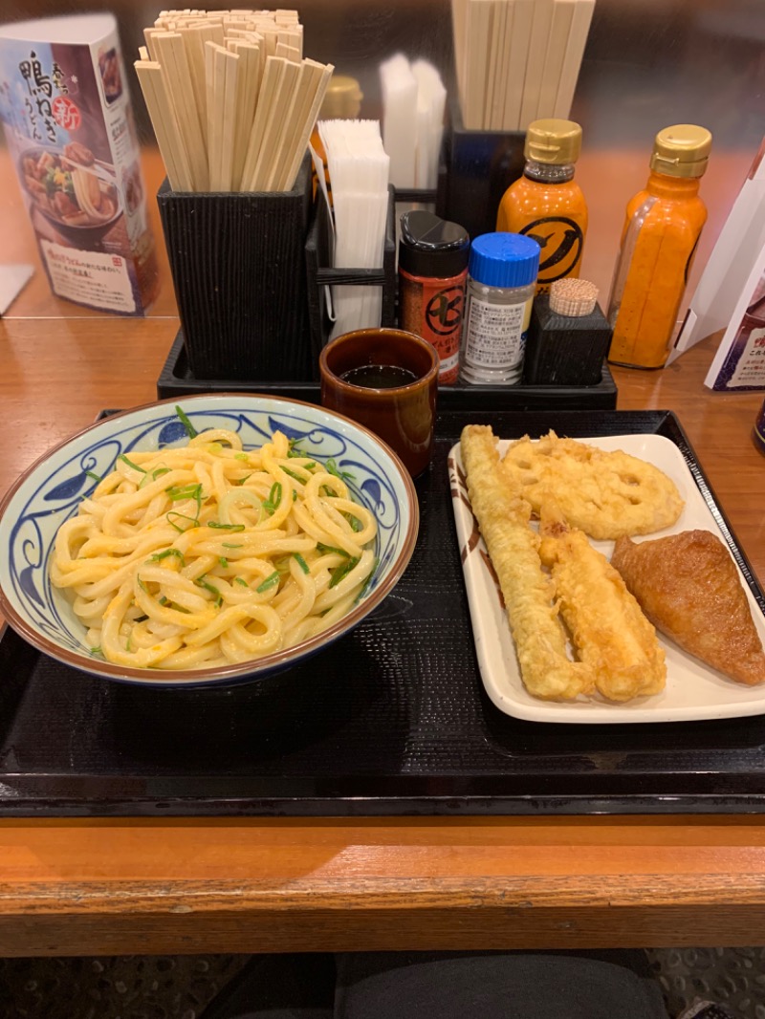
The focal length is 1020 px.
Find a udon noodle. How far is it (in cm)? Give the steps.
Location: (212, 554)
Opposite edges: (54, 579), (375, 527)
Span in the image = √((375 − 54)² + (579 − 527)²) = 325 px
Physical span ≈ 16.0 cm
Depth = focal length × physical span ÷ span in the image = 1020 × 16.0 ÷ 325 = 50.2 cm
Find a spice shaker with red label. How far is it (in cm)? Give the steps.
Location: (433, 284)
Opposite edges: (424, 209), (444, 384)
Span in the image = √((444 − 424)² + (384 − 209)²) = 176 px
Physical span ≈ 10.9 cm
Depth = focal length × physical span ÷ span in the image = 1020 × 10.9 ÷ 176 = 63.2 cm
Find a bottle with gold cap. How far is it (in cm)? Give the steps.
Location: (659, 249)
Opposite edges: (630, 367), (688, 124)
Span in the image = √((688 − 630)² + (367 − 124)²) = 250 px
Physical span ≈ 16.4 cm
Depth = focal length × physical span ÷ span in the image = 1020 × 16.4 ÷ 250 = 66.9 cm
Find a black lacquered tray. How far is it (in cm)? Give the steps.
Location: (447, 396)
Opposite edges: (157, 379), (614, 400)
Span in the image = √((614 − 157)² + (400 − 379)²) = 457 px
Physical span ≈ 29.7 cm
Depth = focal length × physical span ÷ span in the image = 1020 × 29.7 ÷ 457 = 66.3 cm
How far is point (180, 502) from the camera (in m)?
0.526
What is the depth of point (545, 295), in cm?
67.1
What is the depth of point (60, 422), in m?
0.674
